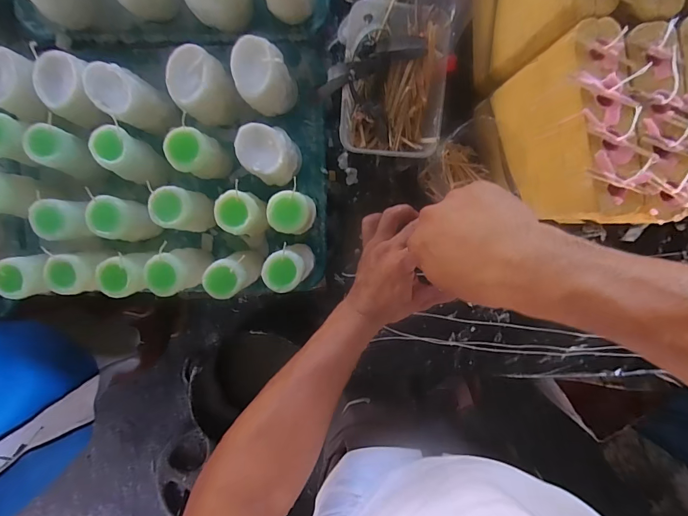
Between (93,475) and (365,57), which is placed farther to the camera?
(93,475)

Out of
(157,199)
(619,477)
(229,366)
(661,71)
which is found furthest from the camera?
(619,477)

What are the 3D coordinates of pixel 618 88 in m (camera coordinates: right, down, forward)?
(0.224, -0.139, 0.306)

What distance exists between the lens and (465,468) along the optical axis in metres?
0.320

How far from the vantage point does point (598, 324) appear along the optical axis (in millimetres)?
214

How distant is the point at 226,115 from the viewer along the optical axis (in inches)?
20.06

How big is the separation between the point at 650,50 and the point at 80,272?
63.2 cm

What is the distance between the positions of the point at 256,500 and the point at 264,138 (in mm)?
374

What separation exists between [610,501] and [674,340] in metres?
1.719

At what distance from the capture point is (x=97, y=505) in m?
1.466

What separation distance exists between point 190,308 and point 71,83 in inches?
39.20

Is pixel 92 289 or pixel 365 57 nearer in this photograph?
pixel 365 57

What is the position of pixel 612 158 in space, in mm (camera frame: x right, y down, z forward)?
(227, -84, 315)

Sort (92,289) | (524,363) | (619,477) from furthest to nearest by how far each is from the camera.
(619,477)
(524,363)
(92,289)

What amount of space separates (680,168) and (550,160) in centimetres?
9.8

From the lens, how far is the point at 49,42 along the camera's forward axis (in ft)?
1.701

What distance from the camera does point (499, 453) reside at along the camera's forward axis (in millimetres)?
807

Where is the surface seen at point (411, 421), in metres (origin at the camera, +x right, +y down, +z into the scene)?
(0.184, 0.449, 1.028)

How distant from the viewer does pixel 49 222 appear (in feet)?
1.505

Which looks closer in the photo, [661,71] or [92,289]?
[661,71]

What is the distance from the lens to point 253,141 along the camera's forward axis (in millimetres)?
449

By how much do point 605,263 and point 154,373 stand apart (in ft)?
5.007

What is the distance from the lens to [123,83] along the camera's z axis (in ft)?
1.477
